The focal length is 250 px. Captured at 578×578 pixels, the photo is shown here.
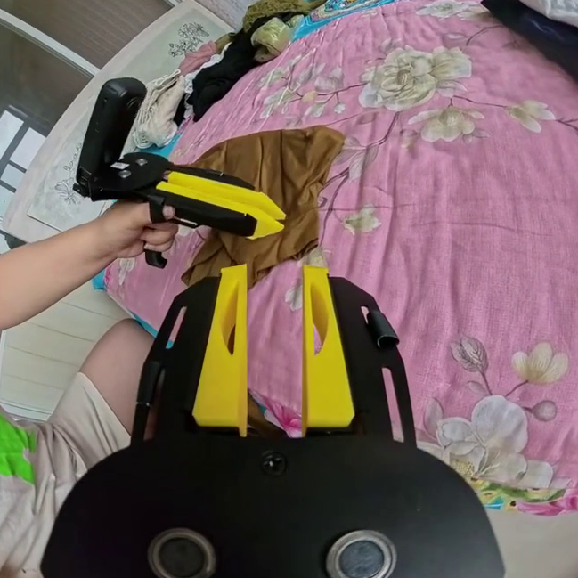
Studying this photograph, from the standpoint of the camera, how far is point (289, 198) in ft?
1.10

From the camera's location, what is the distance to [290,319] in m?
0.28

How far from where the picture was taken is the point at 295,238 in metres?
0.31

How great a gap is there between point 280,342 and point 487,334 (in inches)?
8.11

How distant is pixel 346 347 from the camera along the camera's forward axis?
8.0 cm

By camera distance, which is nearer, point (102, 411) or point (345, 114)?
point (345, 114)

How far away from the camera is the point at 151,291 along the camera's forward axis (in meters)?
0.52

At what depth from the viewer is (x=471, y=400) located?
0.16m

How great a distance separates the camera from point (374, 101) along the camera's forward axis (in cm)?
31.9

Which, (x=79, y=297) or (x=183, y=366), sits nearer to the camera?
(x=183, y=366)

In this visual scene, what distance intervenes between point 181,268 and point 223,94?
0.72 m

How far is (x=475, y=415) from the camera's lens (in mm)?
153

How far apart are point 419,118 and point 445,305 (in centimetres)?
24.7

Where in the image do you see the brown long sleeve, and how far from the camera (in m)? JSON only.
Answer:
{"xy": [282, 170], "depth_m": 0.358}

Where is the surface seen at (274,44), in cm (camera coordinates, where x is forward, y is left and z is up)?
(55.4, 3.1, 77.8)

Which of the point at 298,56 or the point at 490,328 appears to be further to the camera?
the point at 298,56

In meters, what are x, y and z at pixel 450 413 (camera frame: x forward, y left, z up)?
(0.167, -0.132, -0.103)

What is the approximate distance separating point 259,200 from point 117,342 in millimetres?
628
